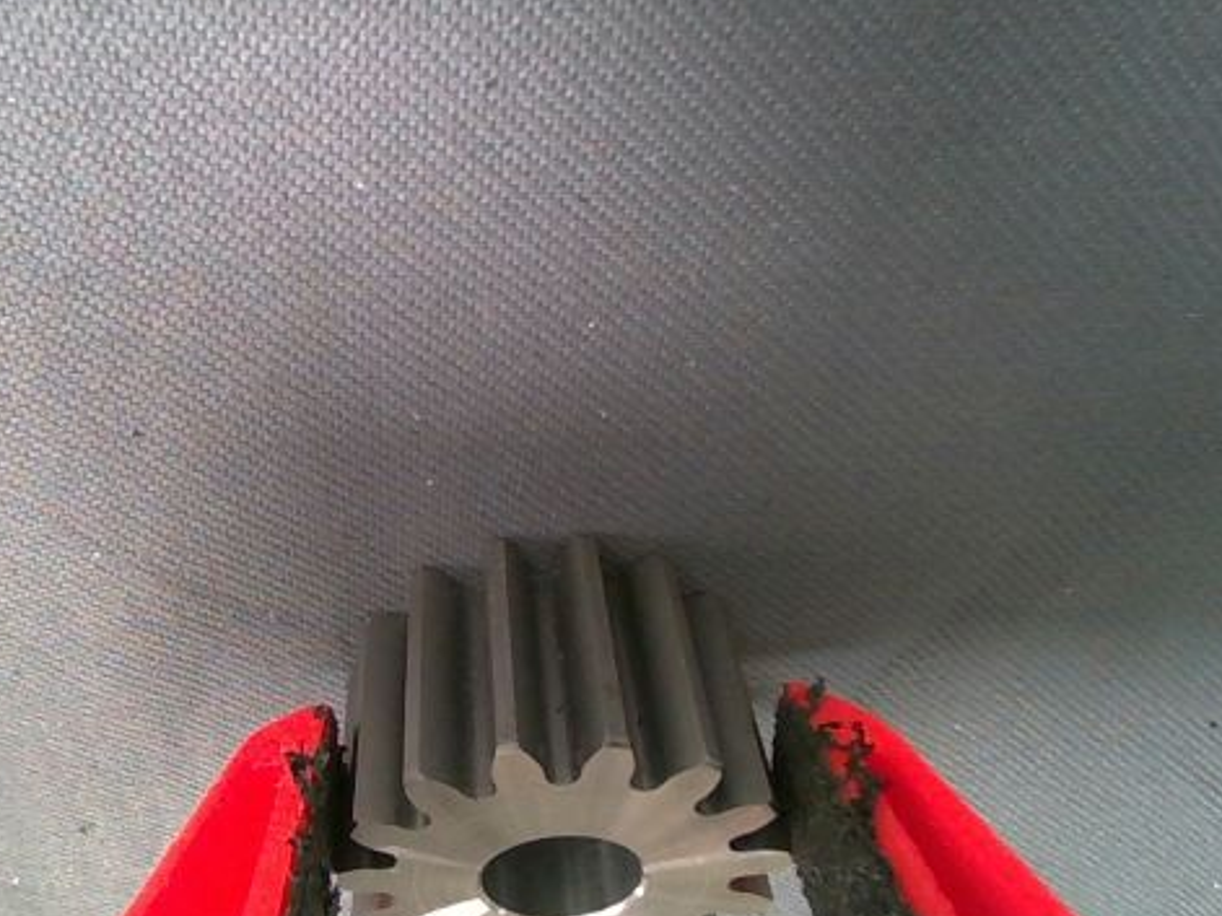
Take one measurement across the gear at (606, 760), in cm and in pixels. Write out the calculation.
True size ≈ 3.6 cm
Edges: (348, 760), (764, 760)
Size in the image = 764 - 348 = 416 px
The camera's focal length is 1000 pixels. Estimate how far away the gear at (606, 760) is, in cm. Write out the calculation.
Depth = focal length × true size / size in the image = 1000 × 3.6 / 416 = 8.7 cm
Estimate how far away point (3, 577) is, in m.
0.10
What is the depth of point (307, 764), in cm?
8.3
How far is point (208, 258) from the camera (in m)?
0.08
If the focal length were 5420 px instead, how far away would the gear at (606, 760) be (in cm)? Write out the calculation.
Depth = focal length × true size / size in the image = 5420 × 3.6 / 416 = 46.9 cm
